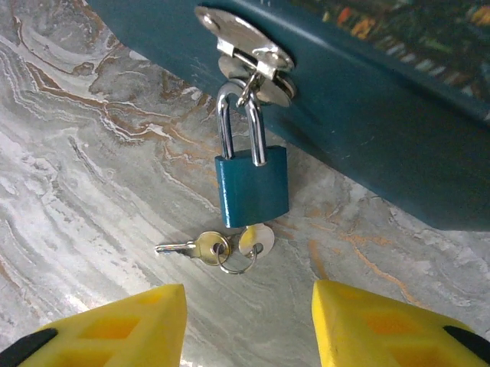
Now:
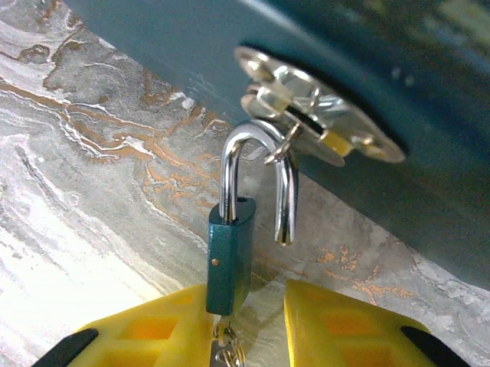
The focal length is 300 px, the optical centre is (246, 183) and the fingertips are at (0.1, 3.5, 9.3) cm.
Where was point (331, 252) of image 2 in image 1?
[317, 208]
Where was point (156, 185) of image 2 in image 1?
[172, 160]
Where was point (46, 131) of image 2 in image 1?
[90, 124]
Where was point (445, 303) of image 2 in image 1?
[423, 250]
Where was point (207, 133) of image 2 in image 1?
[211, 117]
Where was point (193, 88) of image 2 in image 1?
[195, 74]
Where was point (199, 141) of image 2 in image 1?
[205, 124]
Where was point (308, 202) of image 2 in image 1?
[294, 167]
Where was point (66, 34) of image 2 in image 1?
[105, 53]
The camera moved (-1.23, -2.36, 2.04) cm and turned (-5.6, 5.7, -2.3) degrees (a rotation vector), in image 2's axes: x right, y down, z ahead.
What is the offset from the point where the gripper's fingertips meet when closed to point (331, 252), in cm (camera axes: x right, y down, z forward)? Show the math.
In image 1: (317, 208)
Lens distortion: small
Without the rotation = (317, 208) rotated by (5.6, -5.7, 2.3) degrees = (285, 181)
Shift in y = 181 - 252 = -71 px
Pixels from centre = 181 - 183 = -2 px
Depth = (focal length * move down - pixels from centre * move ahead) / shift = (300 * (-2.36) - (-2) * 2.04) / (-71) = (-708 - (-4.08)) / (-71) = -703.92 / (-71) = 9.9 cm
Right of the camera = (x - centre x) * depth / focal length = (331 - 246) * 9.9 / 300 = 2.8 cm
Down from the camera = (y - centre y) * depth / focal length = (252 - 183) * 9.9 / 300 = 2.3 cm
From the fingertips = (right, down, depth) - fingertips = (2.8, 2.3, 9.9) - (0.1, 3.5, 9.3) = (2.7, -1.2, 0.6) cm
Between the fingers? maybe
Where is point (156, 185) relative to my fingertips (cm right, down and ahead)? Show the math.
In image 1: (172, 160)
Lens distortion: small
Without the rotation = (172, 160) rotated by (5.6, -5.7, 2.3) degrees = (140, 125)
Shift in y = 125 - 185 = -60 px
Pixels from centre = 125 - 183 = -58 px
Depth = (focal length * move down - pixels from centre * move ahead) / shift = (300 * (-2.36) - (-58) * 2.04) / (-60) = (-708 - (-118.32)) / (-60) = -589.68 / (-60) = 9.8 cm
Right of the camera = (x - centre x) * depth / focal length = (156 - 246) * 9.8 / 300 = -2.9 cm
Down from the camera = (y - centre y) * depth / focal length = (185 - 183) * 9.8 / 300 = 0.1 cm
From the fingertips = (right, down, depth) - fingertips = (-2.9, 0.1, 9.8) - (0.1, 3.5, 9.3) = (-3.0, -3.4, 0.5) cm
Between the fingers? no
